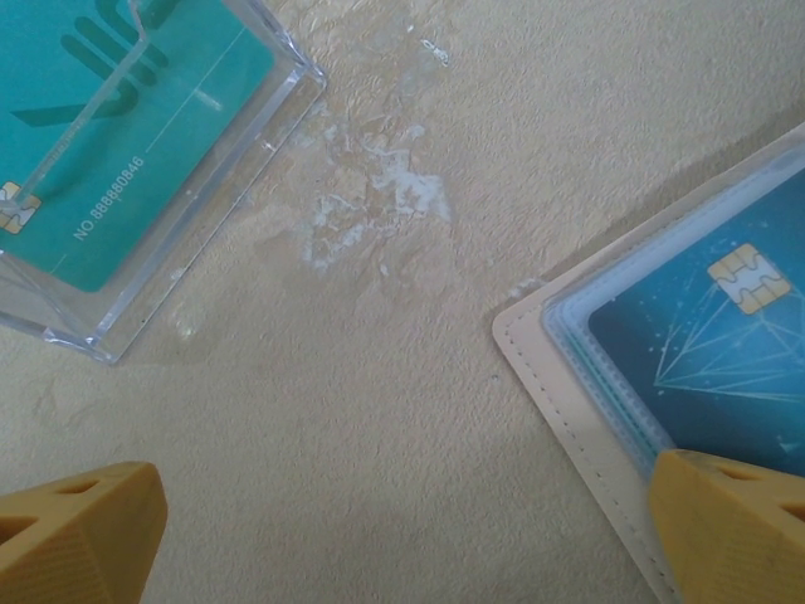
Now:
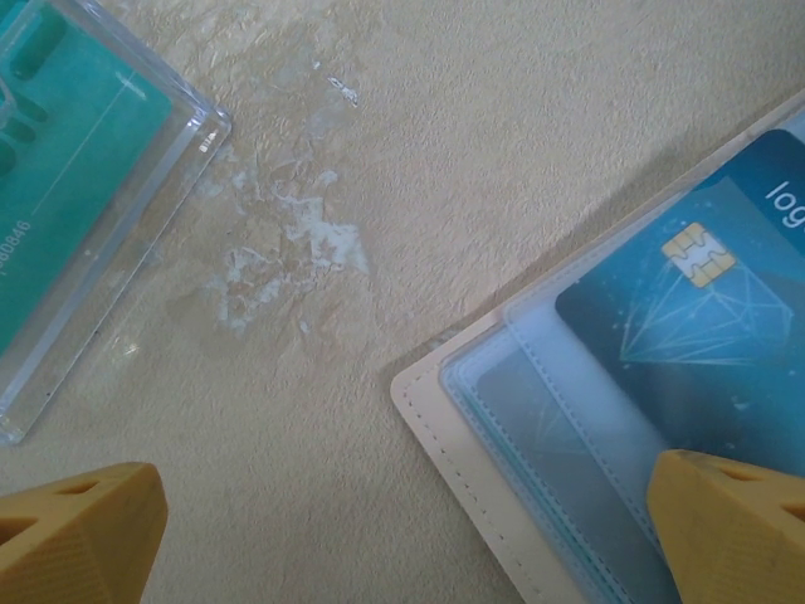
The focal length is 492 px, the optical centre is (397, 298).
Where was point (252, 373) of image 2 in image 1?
[331, 310]
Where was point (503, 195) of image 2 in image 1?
[590, 150]
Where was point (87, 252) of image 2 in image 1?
[187, 193]
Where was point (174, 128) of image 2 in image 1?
[273, 84]
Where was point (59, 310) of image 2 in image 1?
[159, 245]
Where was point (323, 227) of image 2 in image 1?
[409, 177]
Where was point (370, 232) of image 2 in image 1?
[454, 182]
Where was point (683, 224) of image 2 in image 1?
moved
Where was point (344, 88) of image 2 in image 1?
[435, 49]
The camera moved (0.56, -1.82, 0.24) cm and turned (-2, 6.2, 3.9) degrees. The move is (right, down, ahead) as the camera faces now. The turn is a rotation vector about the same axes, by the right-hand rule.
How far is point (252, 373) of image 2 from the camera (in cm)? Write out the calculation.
Same point in image 1: (331, 310)
Lens distortion: small
With the camera's turn undone = (331, 310) rotated by (2, -6.2, -3.9) degrees = (276, 299)
Parallax in y = 299 - 373 = -74 px
Pixels from centre = 299 - 298 = 1 px
Depth = (focal length · move down - pixels from centre · move ahead) / parallax = (492 · (-1.82) - 1 · 0.24) / (-74) = (-895.44 - 0.24) / (-74) = -895.68 / (-74) = 12.1 cm
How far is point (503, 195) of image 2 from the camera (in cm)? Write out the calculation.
Same point in image 1: (590, 150)
Lens distortion: small
With the camera's turn undone = (590, 150) rotated by (2, -6.2, -3.9) degrees = (522, 126)
Parallax in y = 126 - 195 = -69 px
Pixels from centre = 126 - 298 = -172 px
Depth = (focal length · move down - pixels from centre · move ahead) / parallax = (492 · (-1.82) - (-172) · 0.24) / (-69) = (-895.44 - (-41.28)) / (-69) = -854.16 / (-69) = 12.4 cm
